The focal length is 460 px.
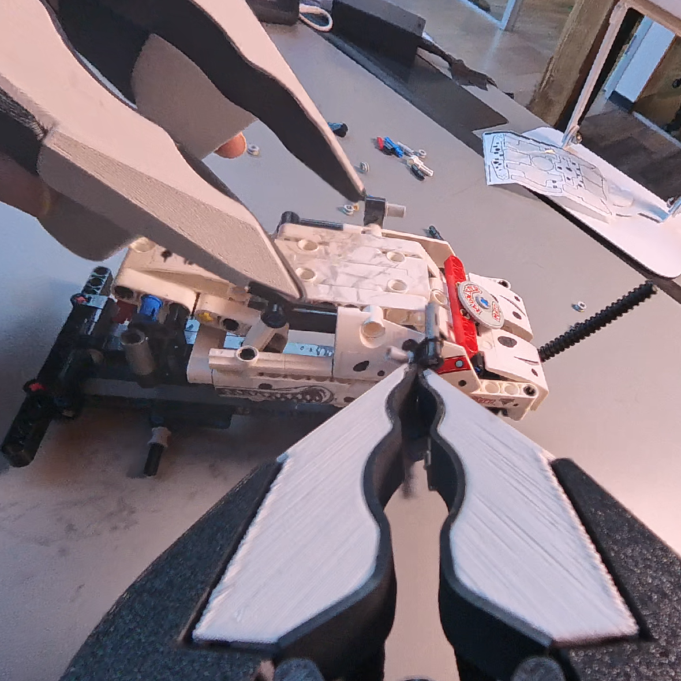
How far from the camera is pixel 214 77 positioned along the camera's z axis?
0.168m

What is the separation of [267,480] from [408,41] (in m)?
0.616

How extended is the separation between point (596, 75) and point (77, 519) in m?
0.552

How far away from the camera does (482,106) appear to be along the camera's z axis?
0.567m

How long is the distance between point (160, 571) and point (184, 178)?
0.095 metres

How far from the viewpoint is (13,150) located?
12.2 cm

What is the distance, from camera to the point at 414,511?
0.201 metres

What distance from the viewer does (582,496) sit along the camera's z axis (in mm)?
77

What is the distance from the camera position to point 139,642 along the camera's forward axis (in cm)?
6.2

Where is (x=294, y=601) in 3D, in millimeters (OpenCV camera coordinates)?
(-6, 39, 65)

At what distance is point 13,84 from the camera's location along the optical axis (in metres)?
0.118

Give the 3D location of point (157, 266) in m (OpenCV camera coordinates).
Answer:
(-0.056, -0.021, 0.170)

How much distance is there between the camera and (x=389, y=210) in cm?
22.6

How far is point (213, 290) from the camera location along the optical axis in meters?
0.172

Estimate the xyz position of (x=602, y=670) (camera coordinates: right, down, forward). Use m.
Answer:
(0.033, 0.042, 0.048)
